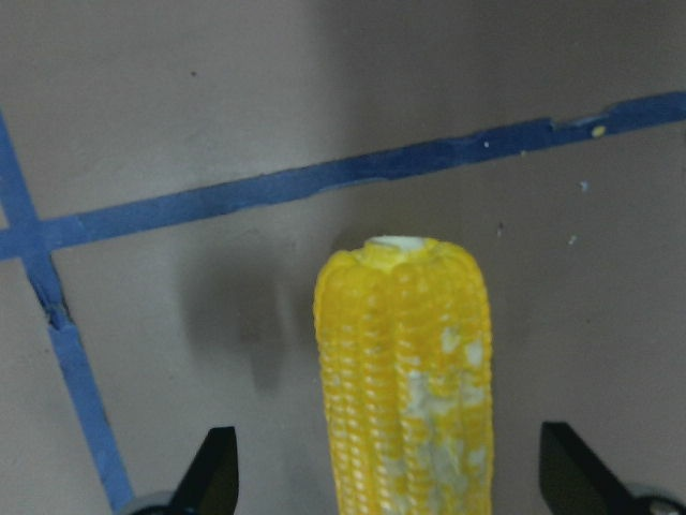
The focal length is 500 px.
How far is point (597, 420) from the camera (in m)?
0.195
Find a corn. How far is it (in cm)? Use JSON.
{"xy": [403, 322], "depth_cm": 13.2}
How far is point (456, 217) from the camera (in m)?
0.171
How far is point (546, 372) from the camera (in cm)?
18.8
